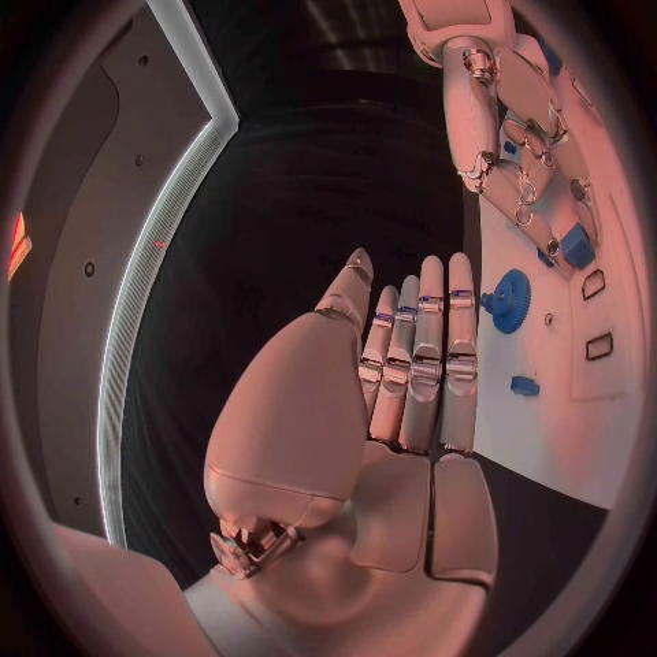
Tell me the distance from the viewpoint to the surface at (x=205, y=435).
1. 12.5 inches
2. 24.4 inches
2

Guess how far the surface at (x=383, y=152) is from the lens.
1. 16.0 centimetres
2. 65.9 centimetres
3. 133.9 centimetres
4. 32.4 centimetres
2

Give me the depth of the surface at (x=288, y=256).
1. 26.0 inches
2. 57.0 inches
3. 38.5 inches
1

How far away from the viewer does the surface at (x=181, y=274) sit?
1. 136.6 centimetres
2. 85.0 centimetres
2

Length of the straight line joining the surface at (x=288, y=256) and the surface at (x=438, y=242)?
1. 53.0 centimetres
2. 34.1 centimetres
1

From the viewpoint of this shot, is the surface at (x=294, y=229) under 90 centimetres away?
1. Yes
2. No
1

